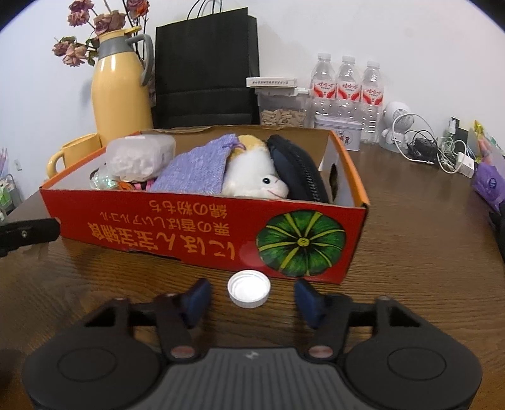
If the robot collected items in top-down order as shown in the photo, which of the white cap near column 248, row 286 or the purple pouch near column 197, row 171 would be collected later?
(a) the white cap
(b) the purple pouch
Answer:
a
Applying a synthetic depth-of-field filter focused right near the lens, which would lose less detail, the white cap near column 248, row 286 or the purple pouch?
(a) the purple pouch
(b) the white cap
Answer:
b
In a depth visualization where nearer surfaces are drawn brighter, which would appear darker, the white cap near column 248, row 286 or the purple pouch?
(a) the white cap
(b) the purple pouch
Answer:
b
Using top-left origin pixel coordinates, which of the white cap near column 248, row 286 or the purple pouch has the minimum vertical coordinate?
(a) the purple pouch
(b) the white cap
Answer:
a
